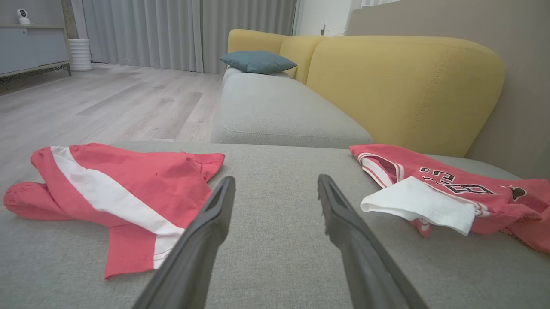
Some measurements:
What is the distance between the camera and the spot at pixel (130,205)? About 22.2 centimetres.
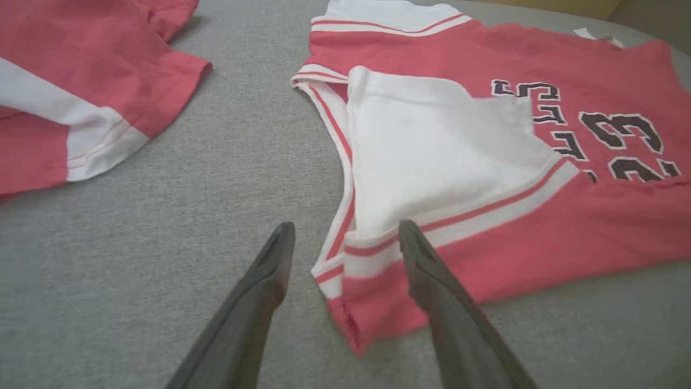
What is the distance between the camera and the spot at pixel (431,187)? About 13.5 centimetres.
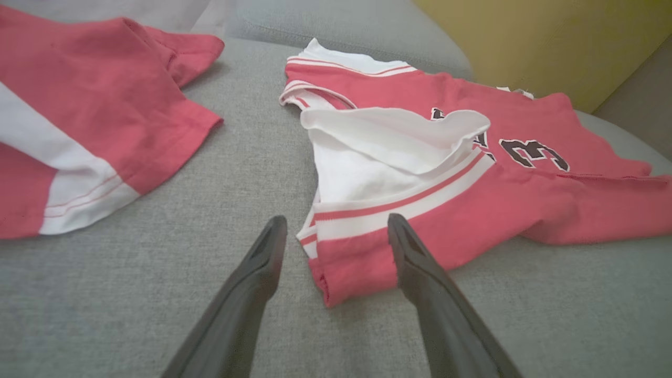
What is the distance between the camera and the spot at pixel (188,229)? About 13.1 centimetres.
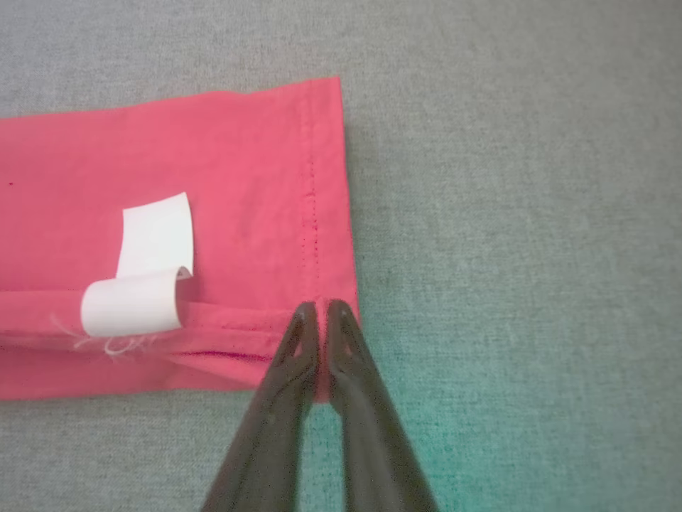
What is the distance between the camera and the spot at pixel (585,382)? About 12.7 centimetres.
